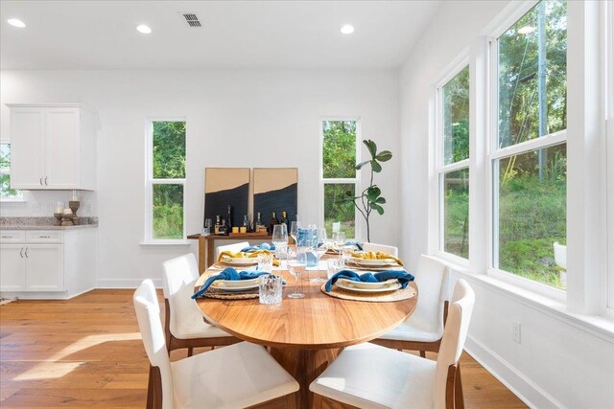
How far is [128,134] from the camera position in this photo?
484 centimetres

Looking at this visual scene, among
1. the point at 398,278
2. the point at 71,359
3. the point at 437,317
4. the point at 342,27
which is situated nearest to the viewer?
the point at 398,278

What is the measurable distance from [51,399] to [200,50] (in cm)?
385

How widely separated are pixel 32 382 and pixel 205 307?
203cm

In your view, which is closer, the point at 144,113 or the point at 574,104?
the point at 574,104

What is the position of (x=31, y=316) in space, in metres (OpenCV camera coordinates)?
(-3.02, 1.23, 3.68)

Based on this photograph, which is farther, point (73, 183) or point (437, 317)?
point (73, 183)

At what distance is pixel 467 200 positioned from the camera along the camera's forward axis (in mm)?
3023

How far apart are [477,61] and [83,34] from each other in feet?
13.8

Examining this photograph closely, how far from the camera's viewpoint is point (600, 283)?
1623 millimetres

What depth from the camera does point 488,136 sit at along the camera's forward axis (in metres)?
2.66

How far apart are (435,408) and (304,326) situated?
20.8 inches

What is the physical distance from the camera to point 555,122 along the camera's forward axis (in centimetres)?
195

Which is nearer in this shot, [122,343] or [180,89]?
[122,343]

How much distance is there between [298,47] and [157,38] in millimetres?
1677

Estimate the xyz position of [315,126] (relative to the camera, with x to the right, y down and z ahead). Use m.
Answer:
(0.12, -1.12, 4.84)

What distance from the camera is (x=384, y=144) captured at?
4844mm

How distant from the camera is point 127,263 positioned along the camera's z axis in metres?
4.84

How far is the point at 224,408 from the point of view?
45.2 inches

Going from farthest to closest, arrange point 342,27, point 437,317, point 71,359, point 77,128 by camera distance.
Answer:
point 77,128, point 342,27, point 71,359, point 437,317

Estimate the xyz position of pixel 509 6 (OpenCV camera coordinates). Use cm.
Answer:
(136, -133, 225)

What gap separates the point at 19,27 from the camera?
12.3 feet

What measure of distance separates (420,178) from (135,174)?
392cm
